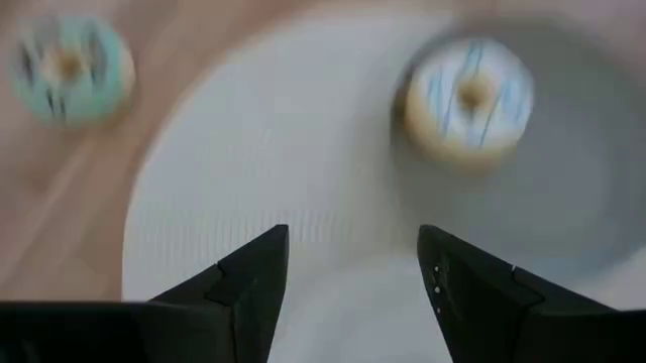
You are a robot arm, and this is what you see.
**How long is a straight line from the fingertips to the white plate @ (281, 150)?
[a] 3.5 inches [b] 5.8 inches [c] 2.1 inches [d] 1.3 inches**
[b]

